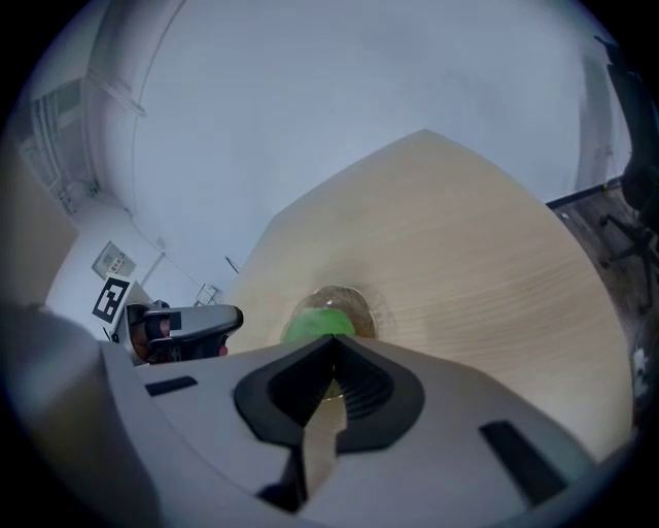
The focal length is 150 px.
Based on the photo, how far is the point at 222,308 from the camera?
14.7cm

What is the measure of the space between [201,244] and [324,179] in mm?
1505

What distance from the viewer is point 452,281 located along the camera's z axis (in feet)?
0.519

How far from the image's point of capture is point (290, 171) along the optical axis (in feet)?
2.503

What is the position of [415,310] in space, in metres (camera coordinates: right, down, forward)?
(0.100, 0.058, 0.168)

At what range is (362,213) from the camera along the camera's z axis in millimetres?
358

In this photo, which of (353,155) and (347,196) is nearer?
(347,196)

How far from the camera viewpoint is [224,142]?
63.7 centimetres

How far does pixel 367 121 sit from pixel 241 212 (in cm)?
97.9

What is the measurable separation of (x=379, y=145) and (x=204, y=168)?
1.066 meters

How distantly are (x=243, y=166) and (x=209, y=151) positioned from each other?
25.7 cm

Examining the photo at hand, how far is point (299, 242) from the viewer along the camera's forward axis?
478 millimetres

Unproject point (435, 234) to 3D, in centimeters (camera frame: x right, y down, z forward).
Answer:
(15.7, -4.2, 20.8)

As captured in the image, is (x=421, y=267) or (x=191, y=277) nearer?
(x=421, y=267)

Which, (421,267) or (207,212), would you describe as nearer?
(421,267)

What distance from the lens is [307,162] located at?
28.18 inches

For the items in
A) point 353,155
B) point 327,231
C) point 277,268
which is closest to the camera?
point 327,231

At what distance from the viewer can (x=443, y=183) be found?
0.832 ft

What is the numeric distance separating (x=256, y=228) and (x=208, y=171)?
529 mm

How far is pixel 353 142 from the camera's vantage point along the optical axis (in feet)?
2.013

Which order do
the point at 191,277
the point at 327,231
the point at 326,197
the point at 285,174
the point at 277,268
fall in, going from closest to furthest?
the point at 327,231
the point at 277,268
the point at 326,197
the point at 285,174
the point at 191,277

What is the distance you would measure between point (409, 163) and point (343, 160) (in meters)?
0.416

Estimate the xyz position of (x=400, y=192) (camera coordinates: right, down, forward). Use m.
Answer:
(0.157, -0.160, 0.322)
